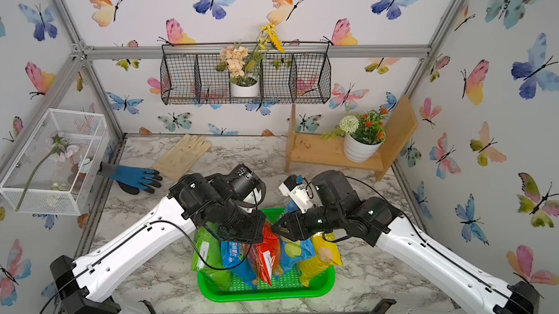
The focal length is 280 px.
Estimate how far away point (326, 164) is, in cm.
108.4
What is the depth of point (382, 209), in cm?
53.2
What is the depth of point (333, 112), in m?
1.16
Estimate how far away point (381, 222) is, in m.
0.51
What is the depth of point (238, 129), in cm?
123.7
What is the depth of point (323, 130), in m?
1.18
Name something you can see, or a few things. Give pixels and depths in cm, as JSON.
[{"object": "pink artificial flower stem", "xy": [56, 146], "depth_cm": 75.4}, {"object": "wooden corner shelf", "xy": [302, 147], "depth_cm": 109.4}, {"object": "white pot beige flowers", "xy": [244, 79], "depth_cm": 91.4}, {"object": "white wire mesh box", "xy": [54, 172], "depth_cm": 74.0}, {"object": "white pot green plant", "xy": [363, 134], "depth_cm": 97.8}]
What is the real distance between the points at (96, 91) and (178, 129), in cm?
34.9
